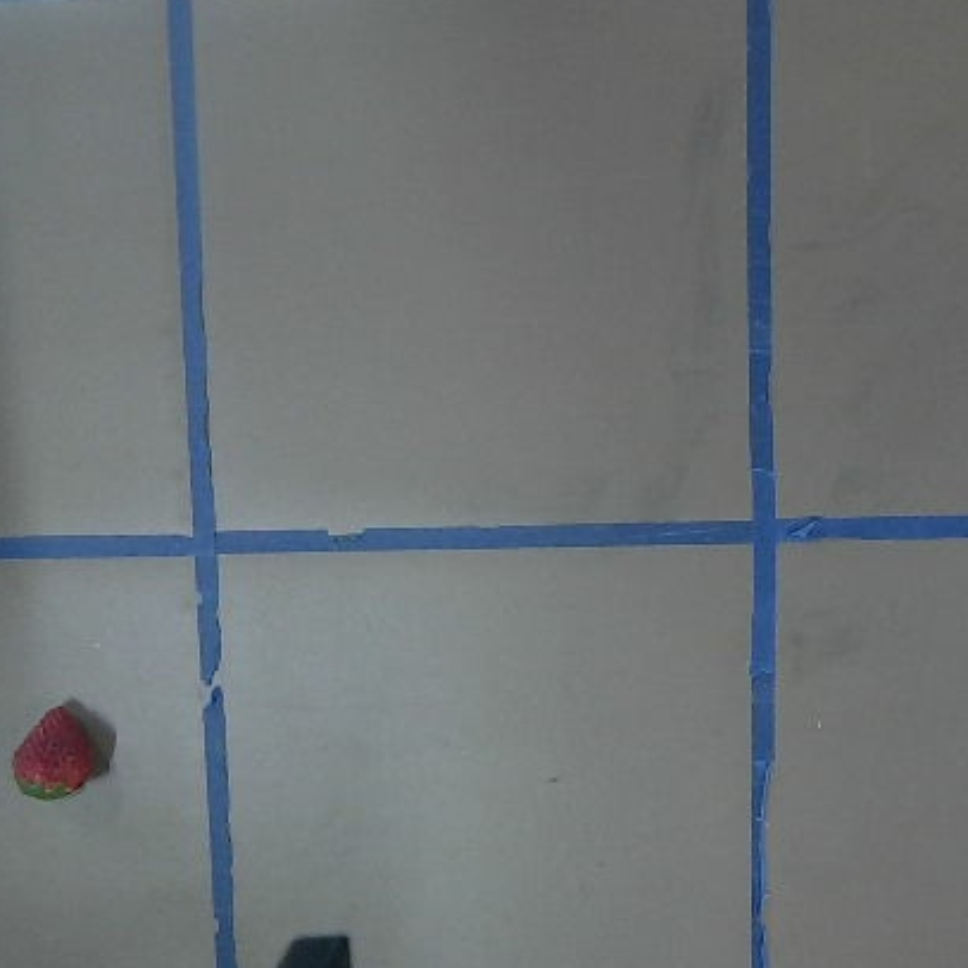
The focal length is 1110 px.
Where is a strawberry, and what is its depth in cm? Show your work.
Location: (53, 759)
Edge pixels: (29, 734), (81, 786)
Apparent size = sqrt((81 - 29)^2 + (786 - 734)^2) = 74 px
Real size ≈ 3.1 cm
Depth = focal length * real size / apparent size = 1110 * 3.1 / 74 = 46.5 cm
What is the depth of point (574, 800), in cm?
48.8
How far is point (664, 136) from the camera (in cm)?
46.0
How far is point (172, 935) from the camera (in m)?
0.500
